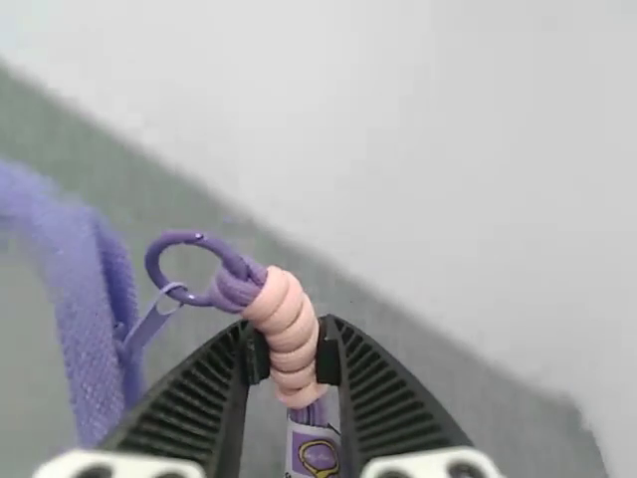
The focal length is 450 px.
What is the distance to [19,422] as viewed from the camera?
0.219 metres

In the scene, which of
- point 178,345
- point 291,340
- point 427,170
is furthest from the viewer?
point 427,170

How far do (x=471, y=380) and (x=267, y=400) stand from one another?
26.6 cm

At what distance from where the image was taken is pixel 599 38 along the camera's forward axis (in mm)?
382

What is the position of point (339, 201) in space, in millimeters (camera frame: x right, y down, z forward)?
(11, -39, 457)

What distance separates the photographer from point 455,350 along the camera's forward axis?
51.8 centimetres

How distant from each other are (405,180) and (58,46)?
33.8cm

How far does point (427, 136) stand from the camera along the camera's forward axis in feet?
1.388

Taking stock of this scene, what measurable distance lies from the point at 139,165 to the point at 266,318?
1.215 ft

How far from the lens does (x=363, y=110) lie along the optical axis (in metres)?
0.412

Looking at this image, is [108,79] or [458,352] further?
[458,352]

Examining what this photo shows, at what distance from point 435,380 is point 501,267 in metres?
0.142

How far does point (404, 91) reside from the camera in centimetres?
40.4

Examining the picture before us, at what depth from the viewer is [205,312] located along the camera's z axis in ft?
1.119

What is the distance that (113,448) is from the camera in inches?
2.82

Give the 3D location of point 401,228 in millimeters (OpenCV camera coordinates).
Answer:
(76, -12, 469)

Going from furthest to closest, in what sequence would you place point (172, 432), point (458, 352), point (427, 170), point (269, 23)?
1. point (458, 352)
2. point (427, 170)
3. point (269, 23)
4. point (172, 432)

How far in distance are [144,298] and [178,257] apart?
5.6 cm

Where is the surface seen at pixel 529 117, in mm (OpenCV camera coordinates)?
(183, -112, 413)

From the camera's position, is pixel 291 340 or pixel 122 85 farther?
pixel 122 85

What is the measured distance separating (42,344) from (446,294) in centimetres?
38.7

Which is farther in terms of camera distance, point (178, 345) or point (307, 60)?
point (307, 60)

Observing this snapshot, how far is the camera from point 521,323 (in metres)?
0.519
